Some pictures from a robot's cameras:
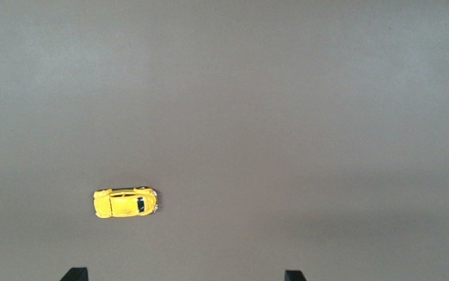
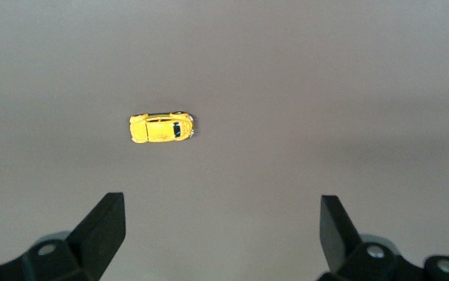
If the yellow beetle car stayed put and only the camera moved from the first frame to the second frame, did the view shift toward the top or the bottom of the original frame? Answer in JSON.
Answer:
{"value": "the bottom"}
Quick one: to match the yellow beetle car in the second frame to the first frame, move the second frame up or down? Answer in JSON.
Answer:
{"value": "down"}
